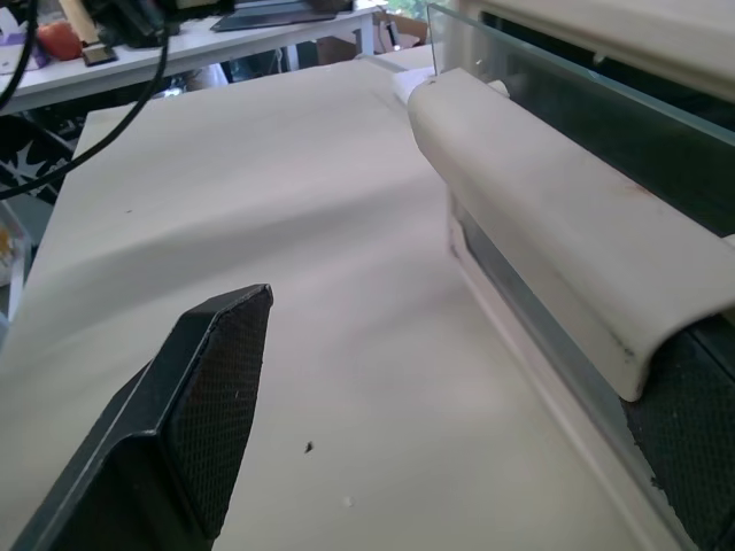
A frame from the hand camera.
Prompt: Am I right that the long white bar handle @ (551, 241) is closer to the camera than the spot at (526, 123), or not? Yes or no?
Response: yes

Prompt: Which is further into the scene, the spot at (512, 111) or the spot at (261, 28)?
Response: spot at (261, 28)

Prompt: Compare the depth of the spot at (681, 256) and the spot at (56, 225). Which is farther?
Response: spot at (56, 225)

